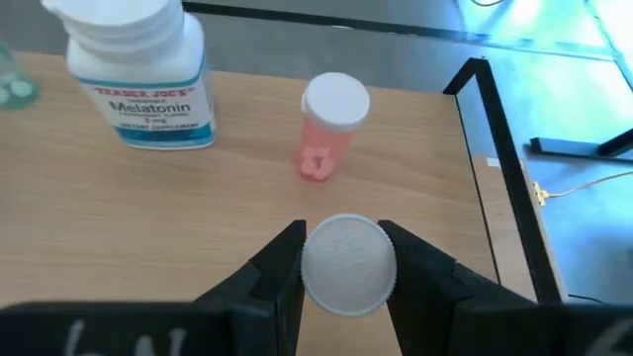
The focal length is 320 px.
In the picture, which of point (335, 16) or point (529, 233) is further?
point (335, 16)

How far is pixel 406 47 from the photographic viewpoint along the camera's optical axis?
1.647m

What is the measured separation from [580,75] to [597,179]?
2.289 ft

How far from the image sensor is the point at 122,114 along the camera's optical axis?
14.9cm

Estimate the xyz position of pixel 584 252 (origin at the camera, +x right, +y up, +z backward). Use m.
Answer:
(1.099, -0.313, -1.305)

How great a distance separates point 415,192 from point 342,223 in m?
0.112

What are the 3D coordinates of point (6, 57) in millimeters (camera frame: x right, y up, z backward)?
(-157, 60, -160)

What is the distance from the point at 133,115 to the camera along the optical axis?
0.149 metres

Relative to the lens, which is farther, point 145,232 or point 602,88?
point 602,88

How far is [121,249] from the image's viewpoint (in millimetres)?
150

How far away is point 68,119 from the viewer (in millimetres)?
176

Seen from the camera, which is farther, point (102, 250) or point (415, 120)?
point (415, 120)

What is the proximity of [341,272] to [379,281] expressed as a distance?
0.011 m

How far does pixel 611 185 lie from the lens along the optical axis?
1.484 meters

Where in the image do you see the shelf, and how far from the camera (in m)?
(237, 214), 0.166 m

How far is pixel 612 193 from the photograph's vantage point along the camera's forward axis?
4.802 ft

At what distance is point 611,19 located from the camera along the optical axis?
6.919 feet

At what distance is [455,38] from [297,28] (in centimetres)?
87.3

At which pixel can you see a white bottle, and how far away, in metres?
[138,73], 0.127 metres
